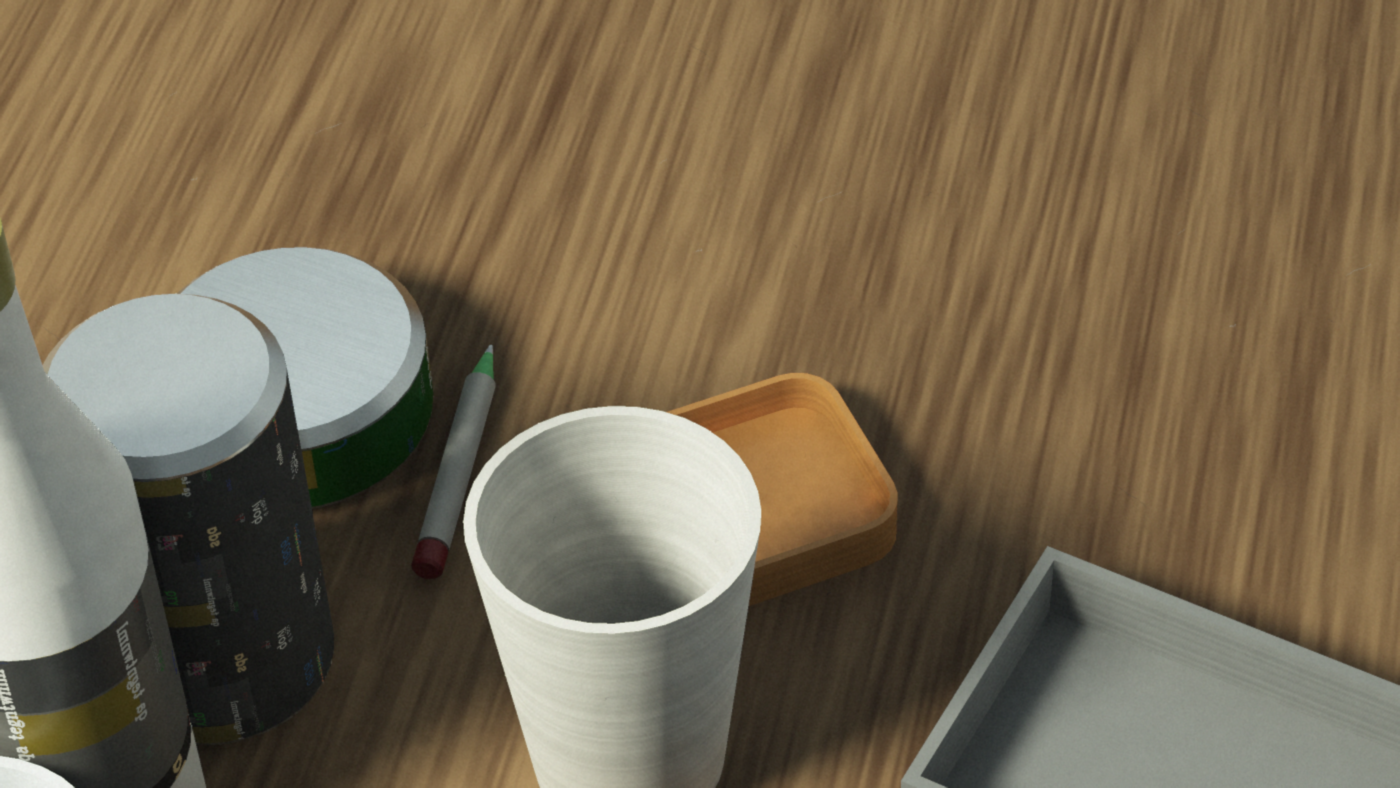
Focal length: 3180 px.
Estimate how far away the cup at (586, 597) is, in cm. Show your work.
True span ≈ 6.8 cm
Opposite edges: (482, 597), (749, 597)
Span in the image = 749 - 482 = 267 px
Distance from the camera = focal length · true span / span in the image = 3180 · 6.8 / 267 = 81.0 cm
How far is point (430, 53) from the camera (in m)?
1.095
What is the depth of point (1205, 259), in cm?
101.8
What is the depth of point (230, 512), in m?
0.827
